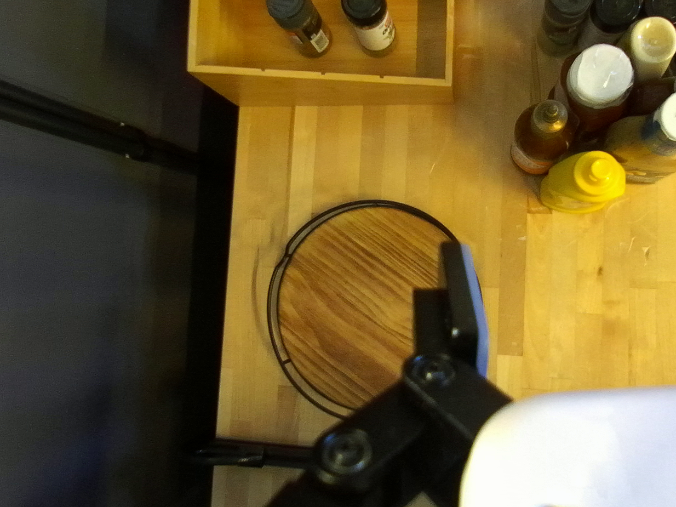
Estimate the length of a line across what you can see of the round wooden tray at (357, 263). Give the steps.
Physical size ≈ 24.0 cm
Opposite edges: (307, 397), (388, 201)
Size in the image = sqrt((388 - 307)^2 + (397 - 201)^2) = 212 px
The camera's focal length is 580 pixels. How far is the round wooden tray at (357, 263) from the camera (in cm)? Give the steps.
Distance from the camera = focal length * physical size / size in the image = 580 * 24.0 / 212 = 65.7 cm
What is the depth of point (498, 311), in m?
0.652
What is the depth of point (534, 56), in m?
0.670
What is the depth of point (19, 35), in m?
0.594
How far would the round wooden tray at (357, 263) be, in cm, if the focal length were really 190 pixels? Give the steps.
Distance from the camera = focal length * physical size / size in the image = 190 * 24.0 / 212 = 21.5 cm
